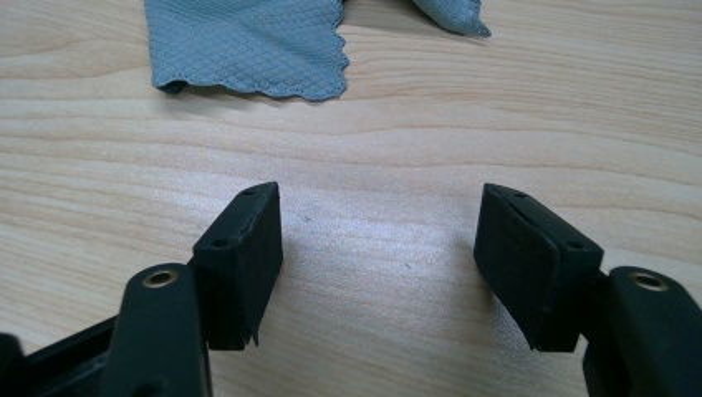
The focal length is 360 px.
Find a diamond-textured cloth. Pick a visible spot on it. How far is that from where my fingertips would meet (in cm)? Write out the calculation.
Where the fingertips would meet: pixel (378, 219), depth ≈ 11.2 cm
Diamond-textured cloth: pixel (252, 45), depth ≈ 13.7 cm
Forward = object depth - fingertip depth = 13.7 - 11.2 = 2.5 cm
Right of the fingertips ≈ -4.6 cm
Down from the fingertips ≈ -6.5 cm
Distance = √(forward² + right² + down²) = √(2.5² + (-4.6)² + (-6.5)²) = 8.3 cm
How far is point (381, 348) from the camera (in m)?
0.094
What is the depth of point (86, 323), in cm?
9.7
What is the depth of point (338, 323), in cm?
9.7
